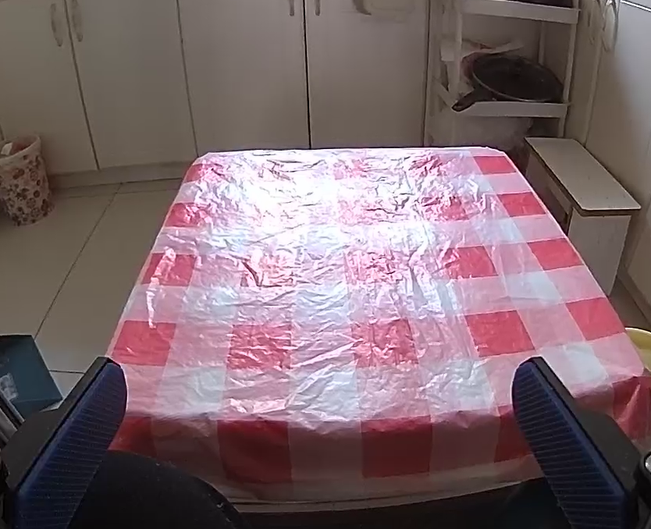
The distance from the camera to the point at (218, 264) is 0.5 m.
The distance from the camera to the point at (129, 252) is 1.3 m.
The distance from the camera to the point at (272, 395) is 0.4 m.
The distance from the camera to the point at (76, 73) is 1.3 m.
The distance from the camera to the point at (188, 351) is 0.4 m.
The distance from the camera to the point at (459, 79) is 1.2 m.
